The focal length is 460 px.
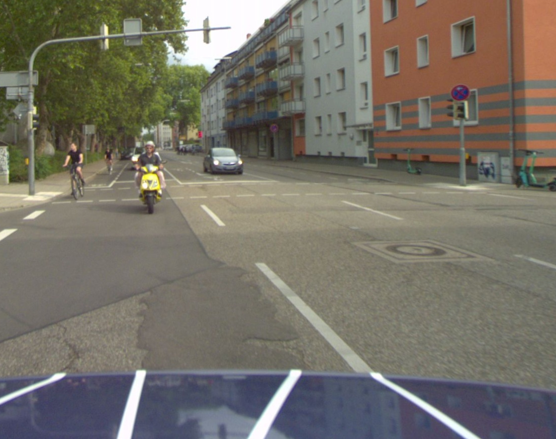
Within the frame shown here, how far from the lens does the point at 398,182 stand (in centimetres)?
2209

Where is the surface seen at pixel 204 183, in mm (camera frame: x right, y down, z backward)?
(-3540, -1657, -21837)

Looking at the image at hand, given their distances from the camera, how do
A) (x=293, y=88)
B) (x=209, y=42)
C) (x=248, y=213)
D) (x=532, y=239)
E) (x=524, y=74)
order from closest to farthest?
(x=532, y=239) → (x=248, y=213) → (x=209, y=42) → (x=524, y=74) → (x=293, y=88)

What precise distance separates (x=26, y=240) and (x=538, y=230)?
32.2ft

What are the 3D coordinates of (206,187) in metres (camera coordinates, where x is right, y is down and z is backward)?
(-3.11, -1.34, -19.84)

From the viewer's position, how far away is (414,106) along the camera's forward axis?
2326 centimetres

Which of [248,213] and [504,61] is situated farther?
[504,61]

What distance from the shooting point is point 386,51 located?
81.6 ft

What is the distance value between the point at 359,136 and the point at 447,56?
28.3 feet

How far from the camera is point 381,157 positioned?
86.8 ft

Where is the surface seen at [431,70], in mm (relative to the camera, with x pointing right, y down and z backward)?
(6283, -6523, -21807)

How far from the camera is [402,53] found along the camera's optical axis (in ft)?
77.5

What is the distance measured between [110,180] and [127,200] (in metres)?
9.37

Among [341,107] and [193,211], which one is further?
[341,107]

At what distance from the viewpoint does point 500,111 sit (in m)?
18.6

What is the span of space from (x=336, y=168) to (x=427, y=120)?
9516mm

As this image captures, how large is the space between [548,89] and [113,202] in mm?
14622

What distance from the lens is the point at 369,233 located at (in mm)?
9781

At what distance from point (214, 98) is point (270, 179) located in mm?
54374

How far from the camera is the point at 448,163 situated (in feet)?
70.5

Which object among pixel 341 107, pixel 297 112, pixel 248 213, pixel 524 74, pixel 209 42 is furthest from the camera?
pixel 297 112

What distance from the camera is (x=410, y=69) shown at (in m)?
23.2

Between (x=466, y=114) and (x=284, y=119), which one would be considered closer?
(x=466, y=114)
